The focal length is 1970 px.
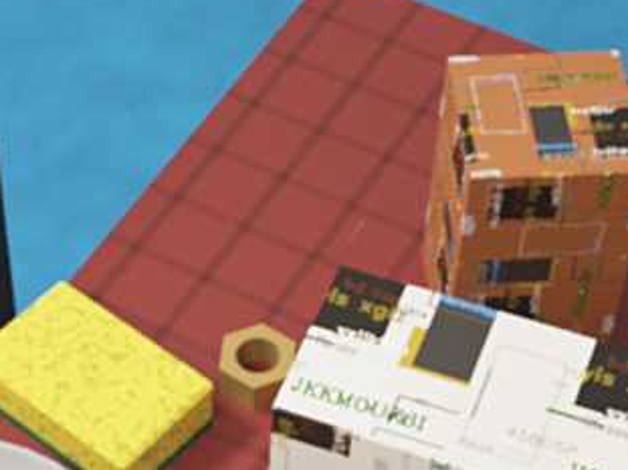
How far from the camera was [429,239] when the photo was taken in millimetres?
914

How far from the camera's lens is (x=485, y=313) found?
0.651 m

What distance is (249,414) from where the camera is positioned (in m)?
0.871

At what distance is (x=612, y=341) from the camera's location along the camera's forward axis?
2.978ft
